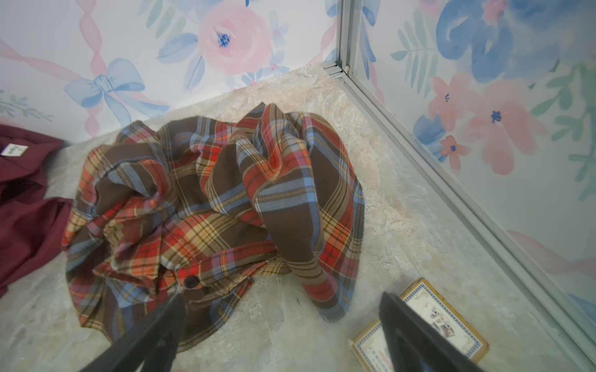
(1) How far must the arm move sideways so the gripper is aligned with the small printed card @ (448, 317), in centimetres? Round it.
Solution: Looks like 14 cm to the right.
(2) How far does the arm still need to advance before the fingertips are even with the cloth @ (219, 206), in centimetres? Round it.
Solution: About 12 cm along the axis.
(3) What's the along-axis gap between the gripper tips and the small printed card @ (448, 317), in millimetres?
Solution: 46 mm forward.
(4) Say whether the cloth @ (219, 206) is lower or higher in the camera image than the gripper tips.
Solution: The cloth @ (219, 206) is higher in the camera image.
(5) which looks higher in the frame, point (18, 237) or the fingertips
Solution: In the frame, point (18, 237) appears higher than the fingertips.
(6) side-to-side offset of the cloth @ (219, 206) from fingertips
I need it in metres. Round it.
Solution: That's 0.06 m to the left.
